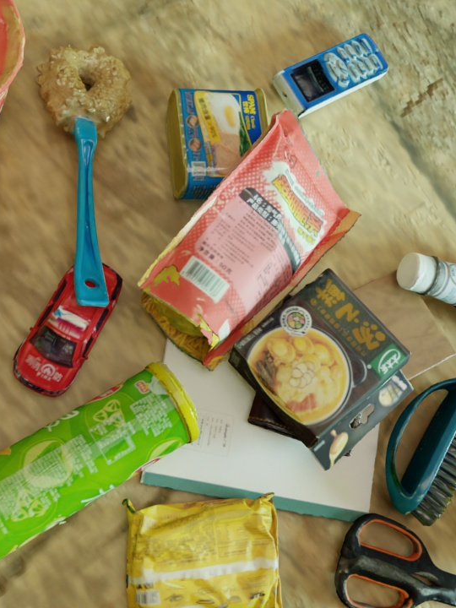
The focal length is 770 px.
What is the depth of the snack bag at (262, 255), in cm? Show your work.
Opposite edges: (320, 163), (163, 332)
True span: about 19.6 cm
Span in the image = sqrt((320 - 163)^2 + (332 - 163)^2) = 231 px
Distance from the camera = focal length * true span / span in the image = 770 * 19.6 / 231 = 65.3 cm
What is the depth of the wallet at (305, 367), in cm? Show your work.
Opposite edges: (262, 334), (340, 411)
True span: about 9.6 cm
Span in the image = sqrt((340 - 262)^2 + (411 - 334)^2) = 110 px
Distance from the camera = focal length * true span / span in the image = 770 * 9.6 / 110 = 67.2 cm
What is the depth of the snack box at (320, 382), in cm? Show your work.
Opposite edges: (271, 313), (377, 425)
True span: about 13.0 cm
Span in the image = sqrt((377 - 271)^2 + (425 - 313)^2) = 154 px
Distance from the camera = focal length * true span / span in the image = 770 * 13.0 / 154 = 65.0 cm
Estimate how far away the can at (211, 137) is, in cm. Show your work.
Opposite edges: (203, 89), (203, 199)
True span: about 10.1 cm
Span in the image = 199 - 89 = 110 px
Distance from the camera = focal length * true span / span in the image = 770 * 10.1 / 110 = 70.7 cm
